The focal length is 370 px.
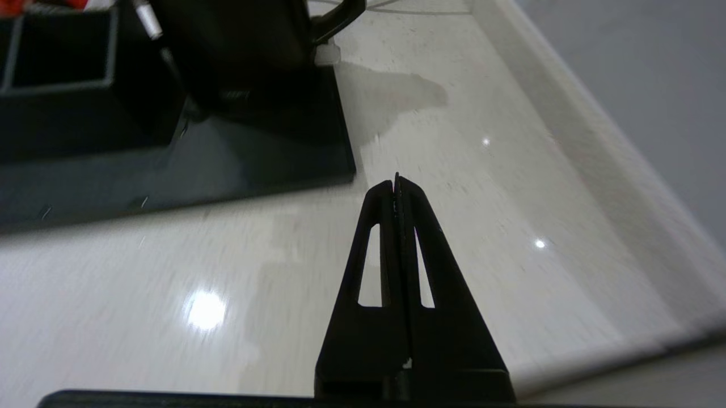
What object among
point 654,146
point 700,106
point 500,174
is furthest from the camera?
point 500,174

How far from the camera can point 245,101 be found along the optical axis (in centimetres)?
34.0

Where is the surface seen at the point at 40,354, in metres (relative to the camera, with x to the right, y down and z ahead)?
(-0.209, 0.095, 0.234)

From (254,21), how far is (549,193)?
0.882ft

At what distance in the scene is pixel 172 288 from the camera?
10.12 inches

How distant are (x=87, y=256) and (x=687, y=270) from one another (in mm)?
412

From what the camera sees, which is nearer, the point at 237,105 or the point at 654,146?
the point at 654,146

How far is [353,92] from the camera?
36.4cm

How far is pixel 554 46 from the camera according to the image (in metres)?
0.33

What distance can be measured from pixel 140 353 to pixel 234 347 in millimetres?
60

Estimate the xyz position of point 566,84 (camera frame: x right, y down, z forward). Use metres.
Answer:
(0.171, -0.104, 0.309)

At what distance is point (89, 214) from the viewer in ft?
0.93

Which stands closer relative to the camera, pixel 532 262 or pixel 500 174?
pixel 532 262

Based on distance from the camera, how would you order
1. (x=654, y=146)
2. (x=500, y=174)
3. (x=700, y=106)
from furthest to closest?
(x=500, y=174)
(x=654, y=146)
(x=700, y=106)

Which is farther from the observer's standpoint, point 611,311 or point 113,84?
point 113,84

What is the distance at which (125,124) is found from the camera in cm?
31.5

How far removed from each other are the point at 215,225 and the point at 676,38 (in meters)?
0.34

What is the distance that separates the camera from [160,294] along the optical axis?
10.02 inches

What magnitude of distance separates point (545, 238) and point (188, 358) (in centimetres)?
26.1

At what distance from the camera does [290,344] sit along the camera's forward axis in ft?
0.77

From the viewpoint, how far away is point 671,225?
9.27 inches

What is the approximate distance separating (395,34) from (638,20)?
0.762 ft

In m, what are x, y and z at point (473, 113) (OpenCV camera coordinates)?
(0.102, -0.088, 0.346)
